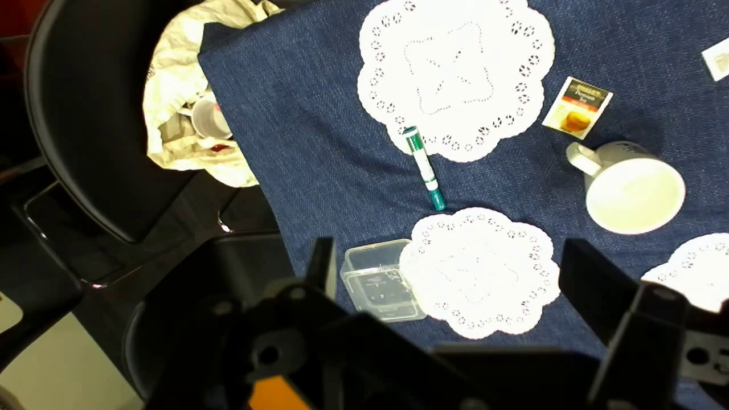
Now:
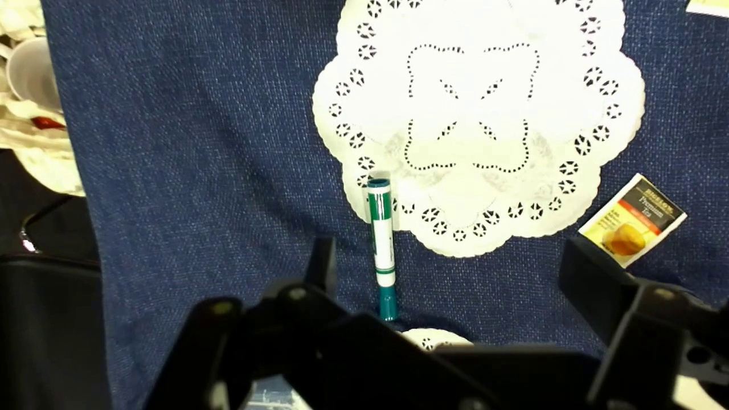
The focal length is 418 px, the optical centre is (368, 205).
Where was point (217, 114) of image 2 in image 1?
[311, 116]
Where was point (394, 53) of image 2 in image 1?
[395, 52]
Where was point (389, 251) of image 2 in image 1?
[428, 168]
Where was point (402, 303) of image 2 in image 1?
[447, 198]
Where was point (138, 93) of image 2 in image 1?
[269, 118]
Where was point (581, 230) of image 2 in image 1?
[543, 123]
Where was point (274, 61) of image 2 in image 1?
[332, 78]
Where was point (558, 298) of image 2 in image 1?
[545, 170]
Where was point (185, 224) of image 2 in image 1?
[312, 183]
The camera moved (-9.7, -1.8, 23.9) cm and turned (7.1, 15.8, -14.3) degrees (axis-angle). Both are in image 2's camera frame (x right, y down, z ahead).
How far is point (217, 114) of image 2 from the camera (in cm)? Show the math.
Match in image 1: (311, 116)
Lens distortion: small
With the camera's turn undone = (311, 116) rotated by (-7.1, -15.8, 14.3) degrees = (209, 138)
Disparity in y = 138 - 114 = 24 px
Pixels from centre = 138 - 205 = -67 px
Depth = (focal length × move down - pixels from centre × move ahead) / disparity = (418 × (-1.8) - (-67) × 23.9) / 24 = (-752.4 - (-1601.3)) / 24 = 848.9 / 24 = 35.4 cm
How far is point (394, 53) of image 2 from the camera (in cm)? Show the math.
Match in image 1: (395, 52)
Lens distortion: small
With the camera's turn undone = (395, 52) rotated by (-7.1, -15.8, 14.3) degrees = (311, 104)
Disparity in x = 311 - 394 = -83 px
Pixels from centre = 311 - 368 = -57 px
Depth = (focal length × move right - pixels from centre × move ahead) / disparity = (418 × (-9.7) - (-57) × 23.9) / (-83) = (-4054.6 - (-1362.3)) / (-83) = -2692.3 / (-83) = 32.4 cm
